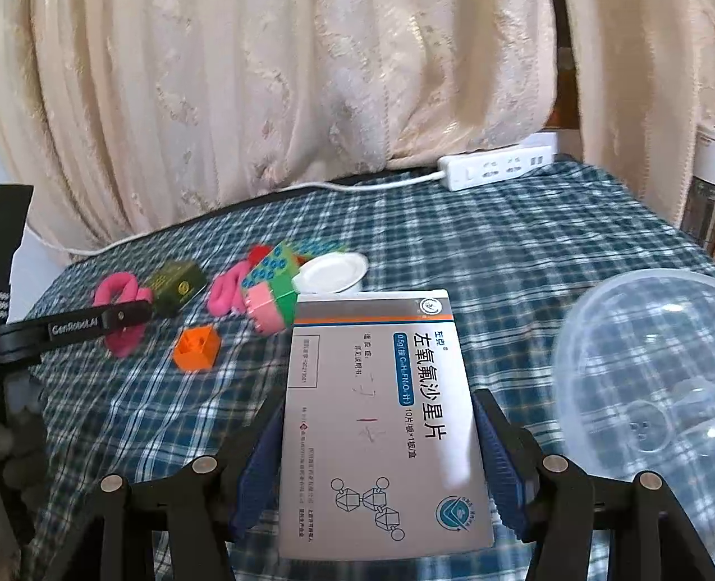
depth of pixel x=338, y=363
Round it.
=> 11 centimetres from the camera.
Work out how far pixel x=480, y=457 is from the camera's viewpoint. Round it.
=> 9 centimetres.
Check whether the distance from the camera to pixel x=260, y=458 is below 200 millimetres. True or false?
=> True
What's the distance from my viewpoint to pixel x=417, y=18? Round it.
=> It's 39 centimetres away.
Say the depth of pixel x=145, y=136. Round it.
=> Somewhere near 51 centimetres.
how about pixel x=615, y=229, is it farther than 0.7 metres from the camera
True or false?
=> False
